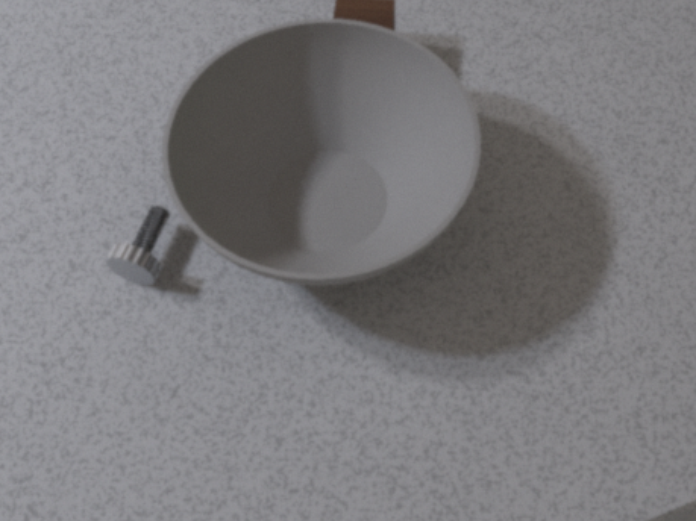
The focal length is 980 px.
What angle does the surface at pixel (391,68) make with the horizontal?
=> 59 deg
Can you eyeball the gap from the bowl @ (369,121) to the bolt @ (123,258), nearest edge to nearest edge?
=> 0.8 inches
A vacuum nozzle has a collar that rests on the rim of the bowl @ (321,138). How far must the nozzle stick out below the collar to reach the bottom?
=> 2.0 inches
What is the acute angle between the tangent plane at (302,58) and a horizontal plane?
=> 59 deg
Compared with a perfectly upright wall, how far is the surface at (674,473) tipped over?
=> 90 deg
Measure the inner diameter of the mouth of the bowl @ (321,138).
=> 5.3 inches
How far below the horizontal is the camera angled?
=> 61 deg
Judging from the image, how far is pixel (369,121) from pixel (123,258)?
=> 5.3 inches
